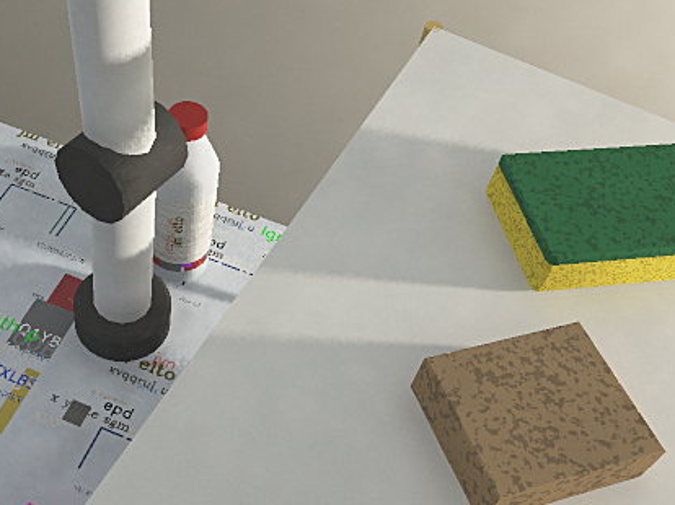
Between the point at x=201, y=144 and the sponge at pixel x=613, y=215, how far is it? About 34.3 centimetres.
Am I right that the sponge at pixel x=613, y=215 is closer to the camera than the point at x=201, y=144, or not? Yes.
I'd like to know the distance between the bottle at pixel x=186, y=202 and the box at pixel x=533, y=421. About 40.8 centimetres.
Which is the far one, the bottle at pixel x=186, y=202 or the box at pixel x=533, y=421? The bottle.
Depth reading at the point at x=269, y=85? About 118.7 centimetres.
